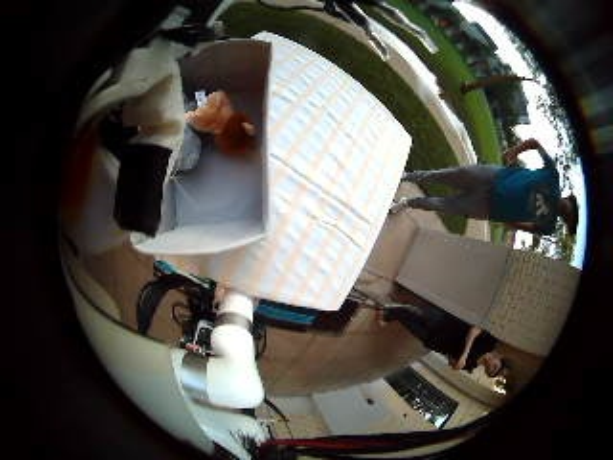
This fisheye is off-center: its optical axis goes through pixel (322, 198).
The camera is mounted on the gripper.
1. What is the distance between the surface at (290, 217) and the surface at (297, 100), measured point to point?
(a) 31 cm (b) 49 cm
a
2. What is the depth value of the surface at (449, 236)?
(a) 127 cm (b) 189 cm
a
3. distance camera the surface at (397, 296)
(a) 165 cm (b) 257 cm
a
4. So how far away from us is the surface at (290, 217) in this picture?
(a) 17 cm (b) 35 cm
b
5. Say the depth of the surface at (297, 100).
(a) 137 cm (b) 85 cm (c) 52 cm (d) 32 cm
d
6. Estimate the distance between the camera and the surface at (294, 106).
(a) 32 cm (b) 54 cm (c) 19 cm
a
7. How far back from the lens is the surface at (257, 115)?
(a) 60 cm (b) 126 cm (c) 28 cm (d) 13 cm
c
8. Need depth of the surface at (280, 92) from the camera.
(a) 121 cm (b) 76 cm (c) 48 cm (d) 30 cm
d
